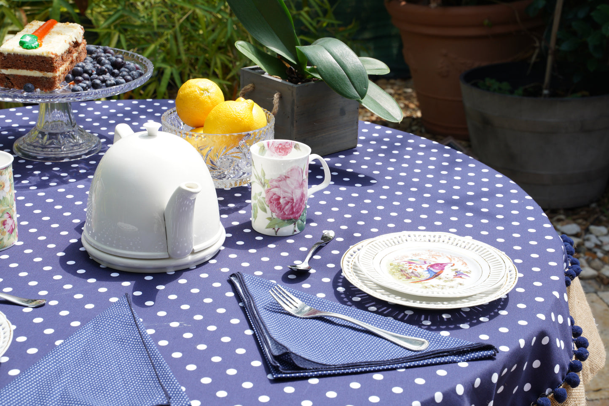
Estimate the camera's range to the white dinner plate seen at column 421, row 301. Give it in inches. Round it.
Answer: 42 inches
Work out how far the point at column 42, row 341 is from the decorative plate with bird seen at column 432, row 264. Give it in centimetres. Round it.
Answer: 46 centimetres
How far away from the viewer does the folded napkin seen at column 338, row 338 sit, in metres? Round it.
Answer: 0.99 metres
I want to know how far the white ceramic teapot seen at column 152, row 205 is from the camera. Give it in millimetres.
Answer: 1066 millimetres
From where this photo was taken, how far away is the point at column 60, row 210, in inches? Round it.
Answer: 50 inches
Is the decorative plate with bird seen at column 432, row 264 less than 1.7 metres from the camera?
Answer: Yep
